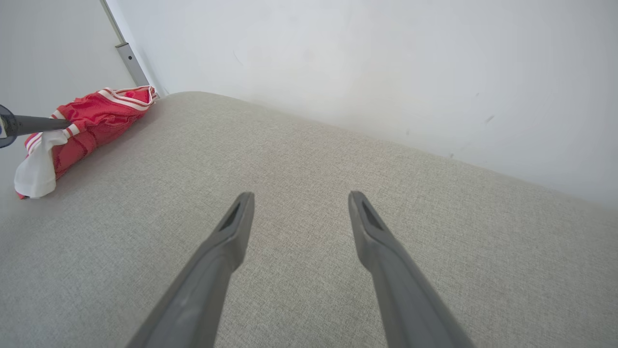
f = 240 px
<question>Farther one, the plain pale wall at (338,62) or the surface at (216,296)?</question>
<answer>the plain pale wall at (338,62)</answer>
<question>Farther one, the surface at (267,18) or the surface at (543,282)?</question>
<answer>the surface at (267,18)</answer>
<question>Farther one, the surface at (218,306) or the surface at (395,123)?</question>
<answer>the surface at (395,123)</answer>
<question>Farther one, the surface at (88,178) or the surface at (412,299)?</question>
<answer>the surface at (88,178)</answer>
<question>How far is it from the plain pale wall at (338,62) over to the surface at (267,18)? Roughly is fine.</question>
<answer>approx. 0.18 metres</answer>
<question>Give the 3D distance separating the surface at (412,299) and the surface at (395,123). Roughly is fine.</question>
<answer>approx. 0.45 metres</answer>
